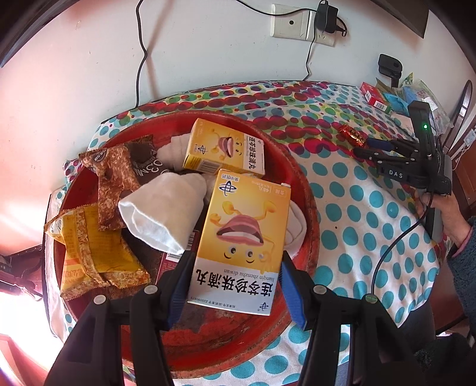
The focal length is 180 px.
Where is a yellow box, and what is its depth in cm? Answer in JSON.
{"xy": [237, 267], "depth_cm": 10.1}
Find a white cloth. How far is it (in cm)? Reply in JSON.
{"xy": [161, 213], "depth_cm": 12.9}
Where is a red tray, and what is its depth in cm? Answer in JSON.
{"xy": [208, 341], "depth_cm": 14.4}
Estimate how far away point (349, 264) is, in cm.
17.5
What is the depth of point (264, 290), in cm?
9.7
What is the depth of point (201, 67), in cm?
29.9
